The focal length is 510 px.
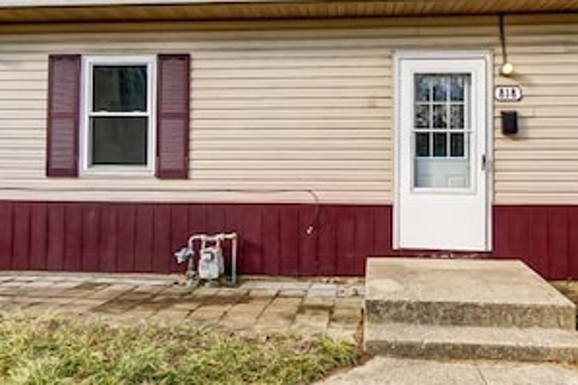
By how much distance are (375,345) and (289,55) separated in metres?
2.98

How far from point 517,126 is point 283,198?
2407 millimetres

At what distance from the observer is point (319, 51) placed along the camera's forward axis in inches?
197

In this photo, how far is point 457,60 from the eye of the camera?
15.9 feet

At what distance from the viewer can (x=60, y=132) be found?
545 centimetres

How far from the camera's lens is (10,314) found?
167 inches

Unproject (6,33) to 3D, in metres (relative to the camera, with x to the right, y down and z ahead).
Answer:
(-2.92, -1.68, 5.44)

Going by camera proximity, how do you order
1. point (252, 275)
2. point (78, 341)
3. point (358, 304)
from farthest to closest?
point (252, 275) > point (358, 304) > point (78, 341)

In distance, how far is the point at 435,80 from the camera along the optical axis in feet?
16.2

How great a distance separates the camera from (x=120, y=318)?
4.14 metres

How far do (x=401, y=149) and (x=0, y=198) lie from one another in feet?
13.7

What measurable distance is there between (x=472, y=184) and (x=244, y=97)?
2.45m

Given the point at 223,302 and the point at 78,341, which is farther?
the point at 223,302

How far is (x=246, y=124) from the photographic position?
204 inches

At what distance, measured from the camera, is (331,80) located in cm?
501

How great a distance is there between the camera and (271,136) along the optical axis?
5.14 meters

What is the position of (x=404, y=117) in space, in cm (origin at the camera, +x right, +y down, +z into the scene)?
(117, -76, 493)

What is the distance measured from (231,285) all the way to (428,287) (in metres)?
2.02

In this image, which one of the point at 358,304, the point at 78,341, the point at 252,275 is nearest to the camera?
the point at 78,341

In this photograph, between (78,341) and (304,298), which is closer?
(78,341)

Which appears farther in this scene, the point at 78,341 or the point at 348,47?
the point at 348,47

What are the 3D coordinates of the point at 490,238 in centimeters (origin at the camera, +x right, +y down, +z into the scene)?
(199, 44, 489)

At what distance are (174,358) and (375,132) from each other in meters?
2.84
